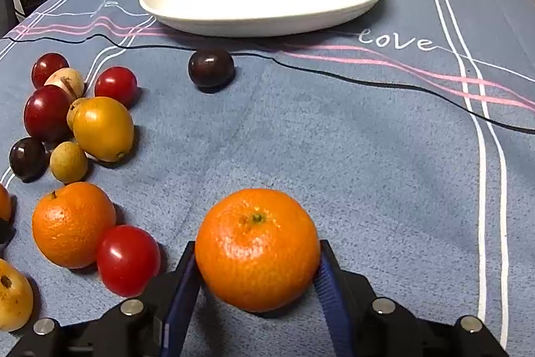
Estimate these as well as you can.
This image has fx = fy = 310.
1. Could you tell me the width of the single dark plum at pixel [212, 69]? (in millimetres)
I'd say 32 millimetres.
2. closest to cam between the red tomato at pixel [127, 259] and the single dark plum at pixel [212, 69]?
It looks like the red tomato is nearer.
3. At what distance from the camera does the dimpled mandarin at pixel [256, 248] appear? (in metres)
I'd estimate 0.094 metres.
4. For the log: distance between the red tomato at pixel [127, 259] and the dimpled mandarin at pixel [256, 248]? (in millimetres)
Just about 55 millimetres.
